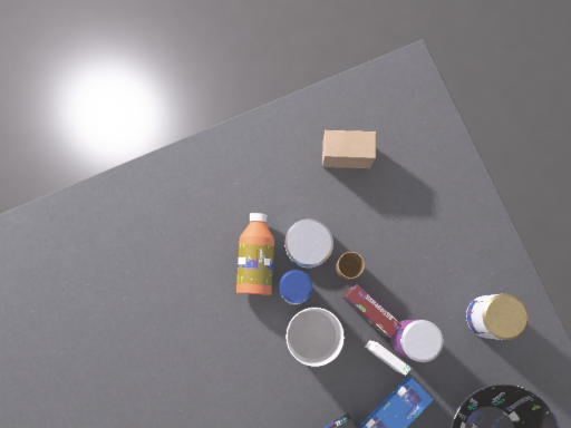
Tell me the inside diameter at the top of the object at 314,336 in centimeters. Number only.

8.7

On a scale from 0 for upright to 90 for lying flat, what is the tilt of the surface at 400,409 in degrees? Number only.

90

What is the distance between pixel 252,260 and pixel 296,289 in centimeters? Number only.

11.6

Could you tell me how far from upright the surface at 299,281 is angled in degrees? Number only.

90

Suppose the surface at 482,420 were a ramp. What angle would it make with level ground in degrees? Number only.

0

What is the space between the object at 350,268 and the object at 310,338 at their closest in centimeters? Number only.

6.8

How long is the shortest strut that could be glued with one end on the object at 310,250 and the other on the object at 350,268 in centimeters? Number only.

1.7

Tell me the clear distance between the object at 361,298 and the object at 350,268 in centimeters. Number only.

1.2

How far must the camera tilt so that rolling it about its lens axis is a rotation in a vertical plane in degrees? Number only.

81

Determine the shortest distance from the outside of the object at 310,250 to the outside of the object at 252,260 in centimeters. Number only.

1.9

